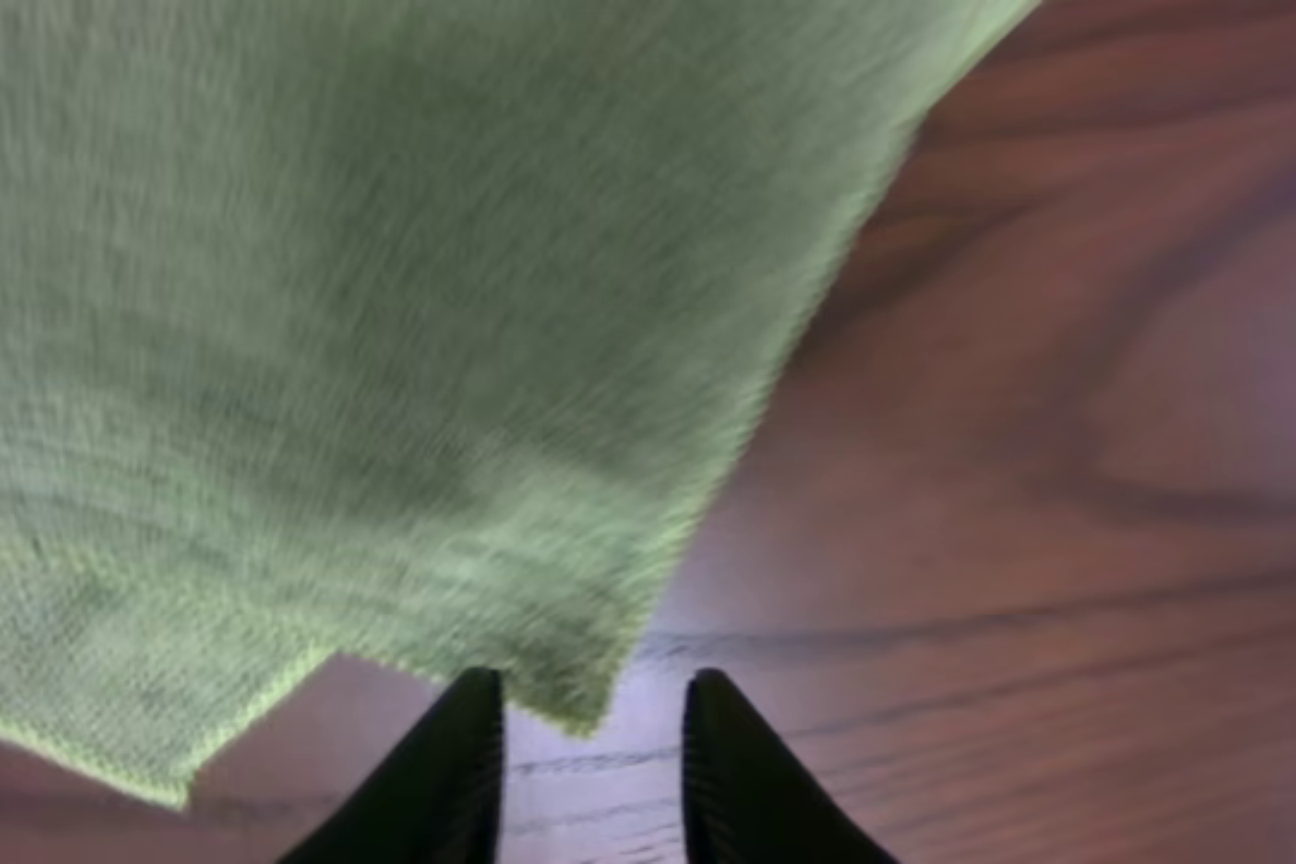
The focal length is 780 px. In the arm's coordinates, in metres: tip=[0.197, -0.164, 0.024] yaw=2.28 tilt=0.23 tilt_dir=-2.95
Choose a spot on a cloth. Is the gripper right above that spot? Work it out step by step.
Cloth: pixel (318, 284)
Spot straight below the gripper: (556, 578)
Offset right in the picture: about -0.035 m
Offset up in the picture: about 0.050 m
Picture right, in the arm's axes = (cos(yaw), sin(yaw)) = (cos(2.28), sin(2.28)) = (-0.651, 0.759)
Picture up, in the arm's axes = (-sin(yaw), cos(yaw)) = (-0.759, -0.651)
Move = offset right * picture right + offset up * picture up = -0.035 * (-0.651, 0.759) + 0.050 * (-0.759, -0.651) = (-0.015, -0.059) m
Target = tip + move = (0.197, -0.164) + (-0.015, -0.059) = (0.182, -0.223) m
Distance to move = sqrt((-0.015)^2 + (-0.059)^2) = 0.061 m
Lined up (within 0.02 m)? 0.061 >= 0.02, so no
